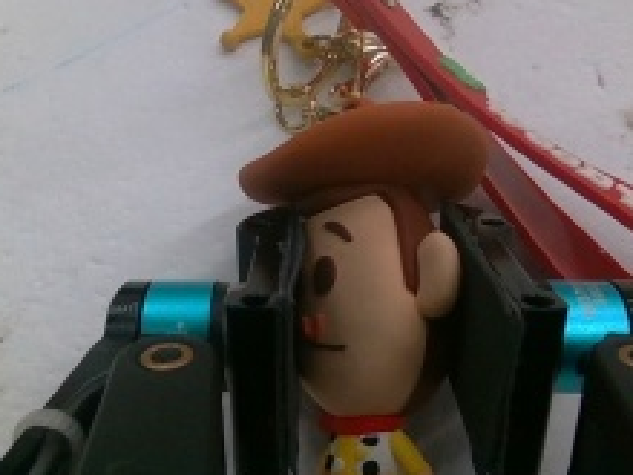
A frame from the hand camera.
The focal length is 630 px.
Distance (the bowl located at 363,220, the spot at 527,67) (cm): bowl not found
small cowboy figure keychain position in the image: 372,297
the spot at 430,286 z-depth (cm): 9
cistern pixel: not in frame
camera-to-spot at 424,174 distance (cm): 9
